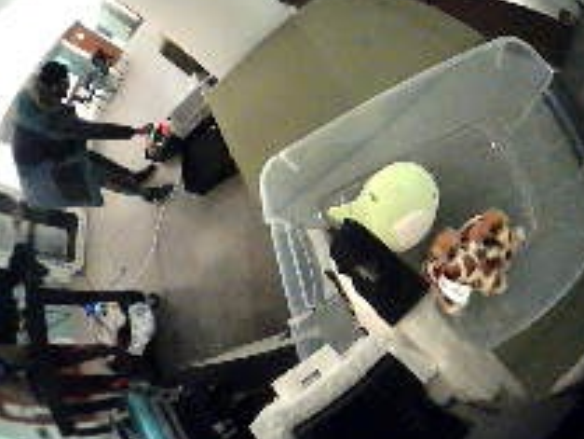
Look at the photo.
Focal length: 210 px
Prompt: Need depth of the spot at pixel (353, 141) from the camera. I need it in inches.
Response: Along the camera's viewing axis, the spot at pixel (353, 141) is 12.2 in out.

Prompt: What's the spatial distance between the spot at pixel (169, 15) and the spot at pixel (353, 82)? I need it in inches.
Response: From the spot at pixel (169, 15) to the spot at pixel (353, 82) it is 30.1 in.

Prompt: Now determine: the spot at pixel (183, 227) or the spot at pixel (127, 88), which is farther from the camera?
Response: Between the spot at pixel (183, 227) and the spot at pixel (127, 88), the one lying at greater depth is the spot at pixel (127, 88).

